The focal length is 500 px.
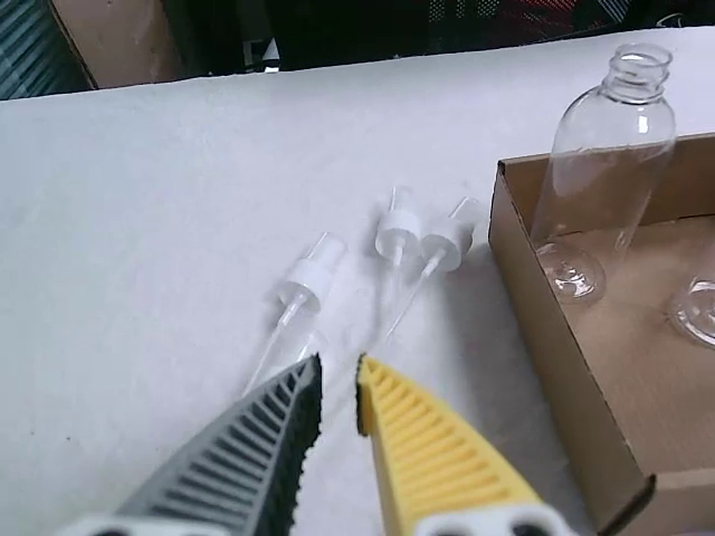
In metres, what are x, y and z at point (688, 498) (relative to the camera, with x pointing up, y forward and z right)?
(-0.066, 0.145, 0.095)

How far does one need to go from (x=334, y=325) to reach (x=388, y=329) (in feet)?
0.086

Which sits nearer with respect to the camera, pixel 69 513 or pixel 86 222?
pixel 69 513

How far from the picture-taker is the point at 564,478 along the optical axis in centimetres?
18.9

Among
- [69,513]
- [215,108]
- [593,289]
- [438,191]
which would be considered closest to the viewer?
[69,513]

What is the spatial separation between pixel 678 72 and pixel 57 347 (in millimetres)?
459

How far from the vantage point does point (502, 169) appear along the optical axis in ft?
0.791

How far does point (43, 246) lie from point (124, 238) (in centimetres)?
4.8

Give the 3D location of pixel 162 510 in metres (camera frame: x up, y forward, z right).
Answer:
(-0.038, 0.079, -0.031)

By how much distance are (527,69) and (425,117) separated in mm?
106

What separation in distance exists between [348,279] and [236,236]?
0.255 ft

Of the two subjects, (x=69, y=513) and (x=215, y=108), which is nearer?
(x=69, y=513)

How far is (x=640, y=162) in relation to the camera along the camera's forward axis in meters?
0.188

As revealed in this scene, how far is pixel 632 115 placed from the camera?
18.1 cm

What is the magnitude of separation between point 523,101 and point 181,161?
0.254m

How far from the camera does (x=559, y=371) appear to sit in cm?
19.2

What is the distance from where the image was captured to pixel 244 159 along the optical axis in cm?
35.3

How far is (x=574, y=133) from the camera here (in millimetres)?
193

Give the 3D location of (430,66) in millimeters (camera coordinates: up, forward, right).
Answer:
(173, 429, 61)

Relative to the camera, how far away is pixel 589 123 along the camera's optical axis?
0.188 meters

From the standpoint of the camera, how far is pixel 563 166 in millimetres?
203

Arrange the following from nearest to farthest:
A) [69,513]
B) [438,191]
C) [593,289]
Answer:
[69,513] < [593,289] < [438,191]
